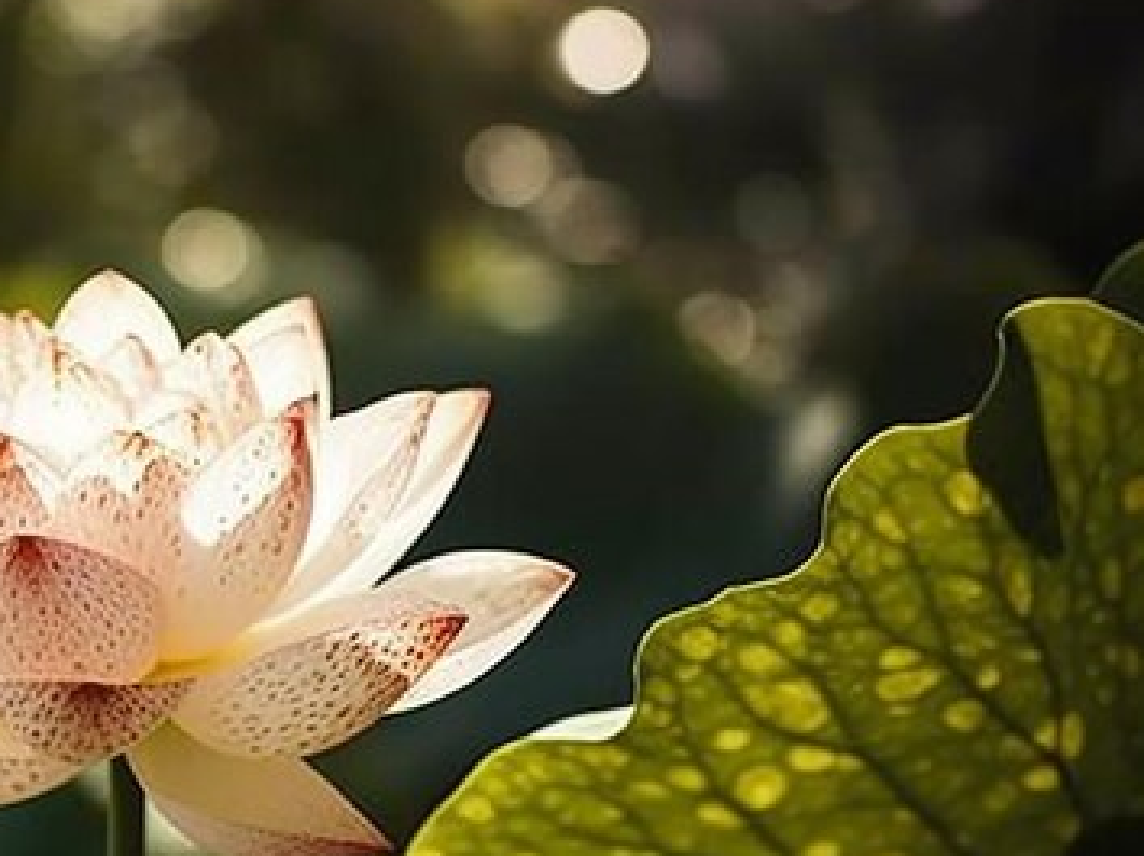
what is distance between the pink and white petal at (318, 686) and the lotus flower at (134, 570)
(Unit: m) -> 0.047 metres
